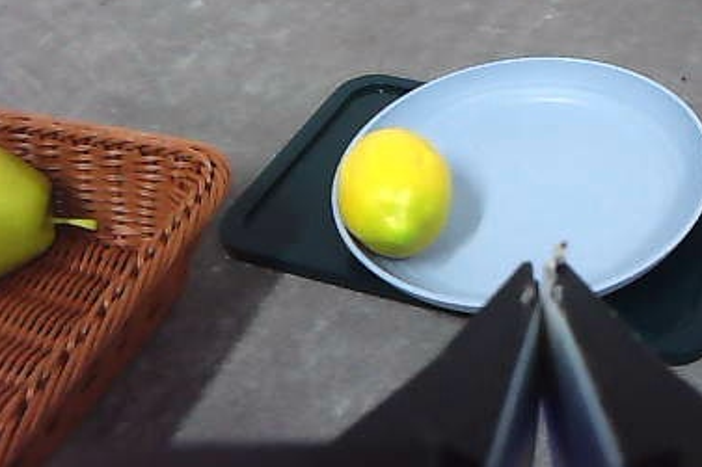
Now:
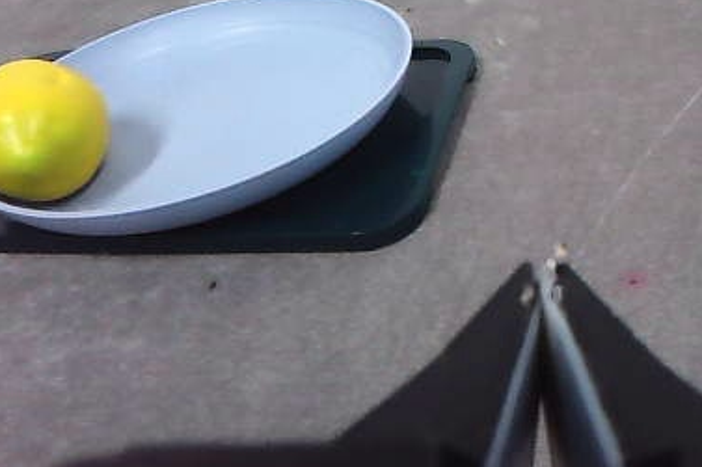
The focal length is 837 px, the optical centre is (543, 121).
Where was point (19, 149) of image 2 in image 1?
[397, 226]
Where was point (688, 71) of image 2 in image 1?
out of view
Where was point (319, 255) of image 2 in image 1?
hidden
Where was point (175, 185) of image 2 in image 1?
[501, 258]
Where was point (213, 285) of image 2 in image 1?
hidden
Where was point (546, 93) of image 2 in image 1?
out of view
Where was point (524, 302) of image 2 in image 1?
on the gripper
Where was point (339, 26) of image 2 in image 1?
[634, 108]
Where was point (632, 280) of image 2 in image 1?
out of view
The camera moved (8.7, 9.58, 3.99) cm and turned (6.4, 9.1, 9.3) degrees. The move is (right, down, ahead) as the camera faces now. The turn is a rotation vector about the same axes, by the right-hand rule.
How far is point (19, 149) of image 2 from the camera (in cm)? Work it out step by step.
Match in image 1: (397, 226)
Lens distortion: small
Without the rotation = (397, 226) rotated by (-6.4, -9.1, -9.3) degrees = (279, 364)
Disparity in x = 279 - 19 = 260 px
Pixels from centre = 279 - 543 = -264 px
Depth = (focal length * move right - pixels from centre * move ahead) / disparity = (837 * 8.7 - (-264) * 3.99) / 260 = (7281.9 - (-1053.36)) / 260 = 8335.26 / 260 = 32.1 cm
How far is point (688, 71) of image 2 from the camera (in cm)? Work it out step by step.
Match in image 1: out of view, so can't triangulate
Estimated depth ≈ 42.5 cm
